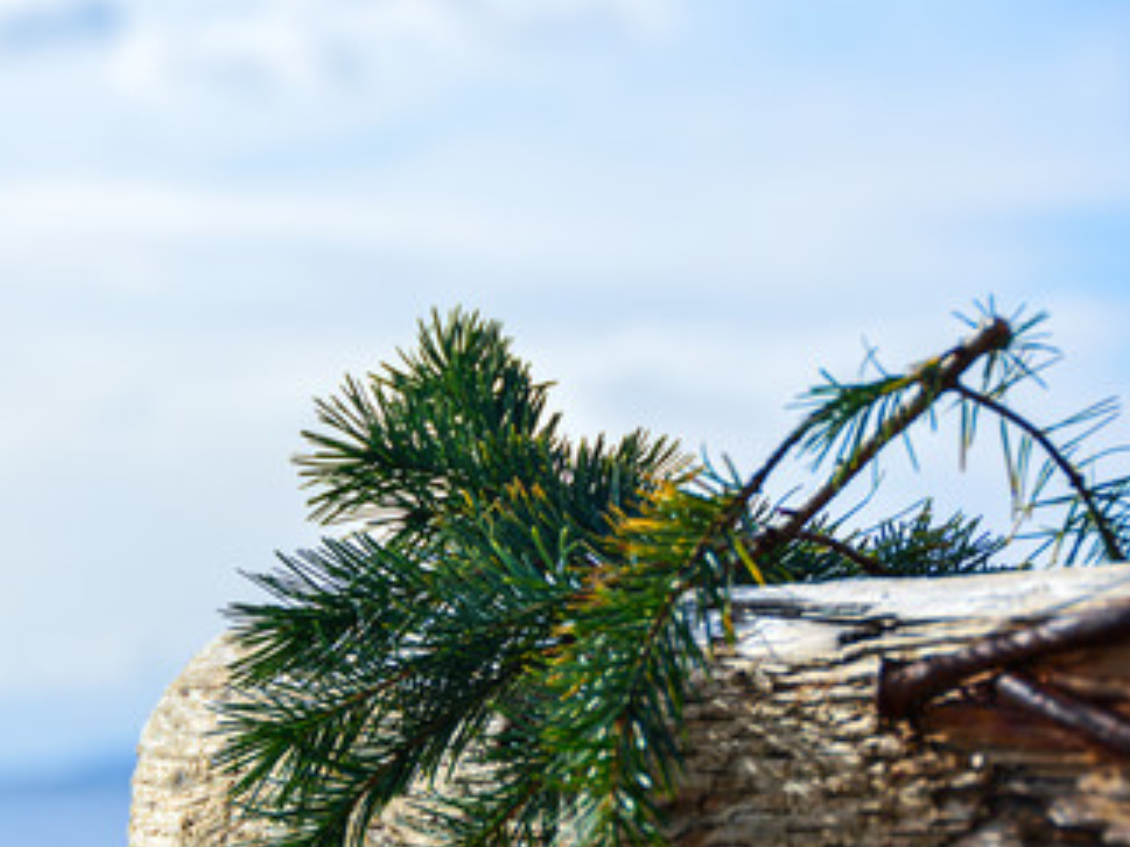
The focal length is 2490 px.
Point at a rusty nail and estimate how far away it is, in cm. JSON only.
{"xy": [1033, 645], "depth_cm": 67.9}
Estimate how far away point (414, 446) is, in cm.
92.6
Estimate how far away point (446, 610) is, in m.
0.832
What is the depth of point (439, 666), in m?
0.814
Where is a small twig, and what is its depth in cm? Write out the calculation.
Location: (893, 428)
Edge pixels: (760, 554), (1002, 320)
Size in the image = sqrt((1002 - 760)**2 + (554 - 320)**2) = 337 px
Physical size ~ 9.8 cm
Depth = focal length * physical size / size in the image = 2490 * 9.8 / 337 = 72.4 cm
